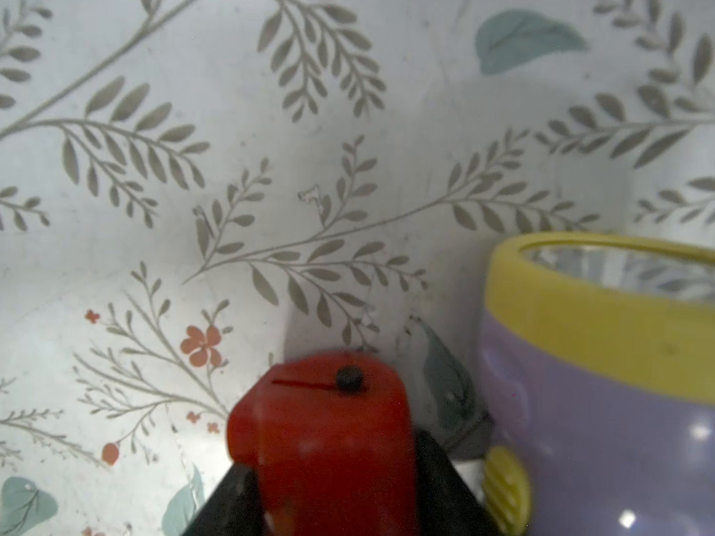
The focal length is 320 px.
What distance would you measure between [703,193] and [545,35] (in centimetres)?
5.1

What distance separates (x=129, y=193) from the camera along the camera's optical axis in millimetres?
81

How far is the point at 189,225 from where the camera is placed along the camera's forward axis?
83 millimetres

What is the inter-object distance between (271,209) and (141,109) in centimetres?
3.8

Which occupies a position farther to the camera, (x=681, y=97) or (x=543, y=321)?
(x=681, y=97)

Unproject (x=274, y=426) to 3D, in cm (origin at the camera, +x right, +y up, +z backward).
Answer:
(-1.9, -3.3, -7.1)

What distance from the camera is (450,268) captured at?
84mm

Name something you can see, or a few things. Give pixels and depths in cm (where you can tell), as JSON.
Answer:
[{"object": "red flashlight", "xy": [327, 433]}, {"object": "lavender flashlight", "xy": [620, 433], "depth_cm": 4.5}]

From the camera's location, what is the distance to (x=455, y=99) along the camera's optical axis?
74 millimetres

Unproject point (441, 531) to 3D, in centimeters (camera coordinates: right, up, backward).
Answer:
(1.7, -5.1, -6.8)

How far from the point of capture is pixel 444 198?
0.079 meters

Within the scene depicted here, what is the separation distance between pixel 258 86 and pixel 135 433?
0.337ft

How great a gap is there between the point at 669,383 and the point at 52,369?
0.143 m

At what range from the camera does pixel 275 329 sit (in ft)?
0.292

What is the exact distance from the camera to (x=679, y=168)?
0.251 ft

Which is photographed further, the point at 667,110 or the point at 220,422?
the point at 220,422

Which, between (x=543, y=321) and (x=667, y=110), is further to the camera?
(x=667, y=110)

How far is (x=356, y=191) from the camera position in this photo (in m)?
0.080
